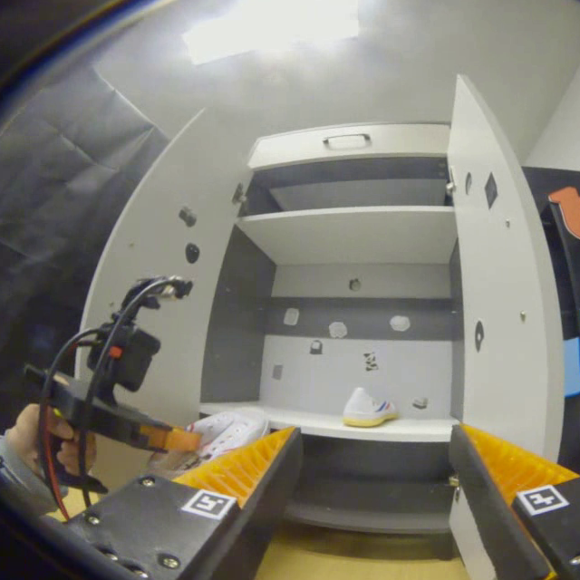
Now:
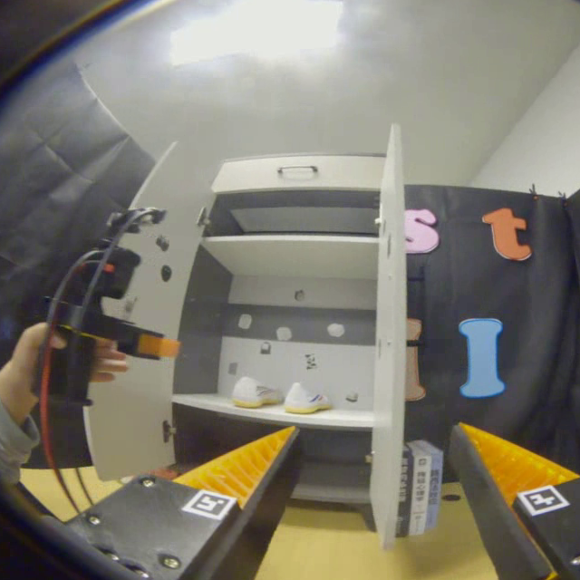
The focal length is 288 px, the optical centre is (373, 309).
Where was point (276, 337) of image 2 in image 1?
[329, 334]
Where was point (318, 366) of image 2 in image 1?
[380, 367]
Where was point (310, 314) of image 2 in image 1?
[368, 306]
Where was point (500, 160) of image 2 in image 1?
[547, 144]
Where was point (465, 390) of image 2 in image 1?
hidden
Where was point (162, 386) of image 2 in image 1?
[187, 392]
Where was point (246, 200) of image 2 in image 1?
[288, 177]
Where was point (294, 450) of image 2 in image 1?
on the gripper
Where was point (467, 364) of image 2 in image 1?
hidden
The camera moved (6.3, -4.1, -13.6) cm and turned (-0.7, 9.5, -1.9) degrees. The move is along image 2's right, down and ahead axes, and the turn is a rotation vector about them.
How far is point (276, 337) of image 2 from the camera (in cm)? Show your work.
In image 1: (329, 334)
Lens distortion: small
Without the rotation = (329, 334) rotated by (0.7, -9.5, 1.9) degrees = (278, 329)
Shift in y = 329 − 337 = -8 px, too small to triangulate
Estimated depth ≈ 86.0 cm
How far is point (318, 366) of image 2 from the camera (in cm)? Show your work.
In image 1: (380, 367)
Lens distortion: too large to triangulate
Estimated depth ≈ 84.8 cm
